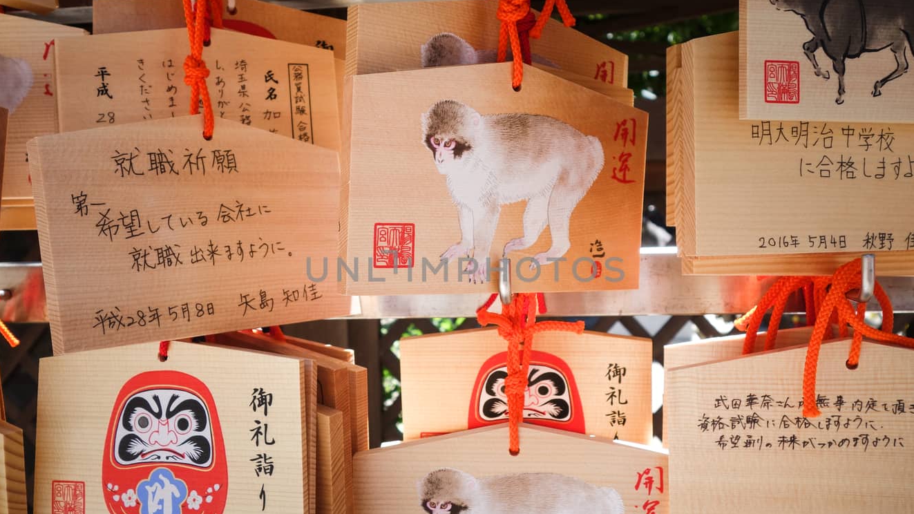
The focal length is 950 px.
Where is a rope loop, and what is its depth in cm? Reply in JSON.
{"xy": [521, 347], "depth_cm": 46.9}
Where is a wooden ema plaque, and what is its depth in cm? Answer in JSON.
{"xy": [197, 238], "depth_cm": 43.9}
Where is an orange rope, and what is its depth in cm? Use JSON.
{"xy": [193, 10], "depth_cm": 45.3}
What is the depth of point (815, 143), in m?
0.416
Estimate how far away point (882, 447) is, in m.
0.430
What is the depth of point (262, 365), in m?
0.450
